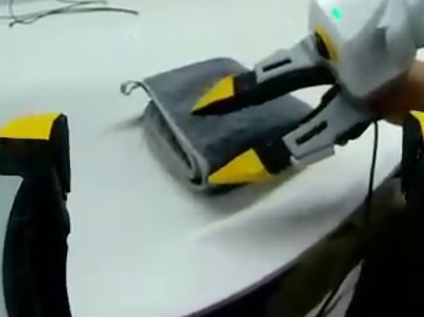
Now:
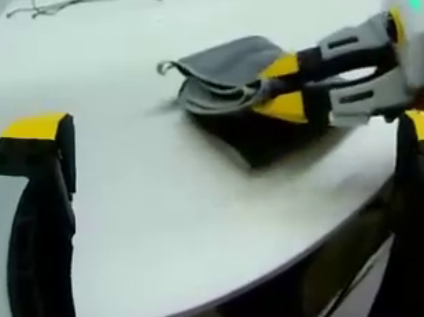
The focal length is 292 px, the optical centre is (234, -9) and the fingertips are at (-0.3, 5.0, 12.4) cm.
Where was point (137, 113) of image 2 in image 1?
[101, 132]
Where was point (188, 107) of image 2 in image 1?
[150, 129]
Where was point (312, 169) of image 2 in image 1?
[279, 194]
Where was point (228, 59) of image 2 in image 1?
[192, 81]
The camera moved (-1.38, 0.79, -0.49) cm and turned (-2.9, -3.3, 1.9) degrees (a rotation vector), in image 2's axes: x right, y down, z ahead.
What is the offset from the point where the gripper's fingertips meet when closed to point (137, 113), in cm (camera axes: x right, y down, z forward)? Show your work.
Match in image 1: (101, 132)
Lens distortion: too large to triangulate
Depth by eye ≈ 33.9 cm
Right of the camera ≈ -12.5 cm
Down from the camera ≈ 15.7 cm
Offset = (right, down, depth) − fingertips = (-12.5, 15.7, 33.9) − (-0.3, 5.0, 12.4) = (-12.2, 10.7, 21.5) cm
Between the fingers? no
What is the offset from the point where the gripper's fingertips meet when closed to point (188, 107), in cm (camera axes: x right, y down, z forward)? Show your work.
Match in image 1: (150, 129)
Lens distortion: too large to triangulate
Depth by eye ≈ 31.1 cm
Right of the camera ≈ -5.3 cm
Down from the camera ≈ 13.2 cm
Offset = (right, down, depth) − fingertips = (-5.3, 13.2, 31.1) − (-0.3, 5.0, 12.4) = (-5.0, 8.2, 18.7) cm
Between the fingers? no
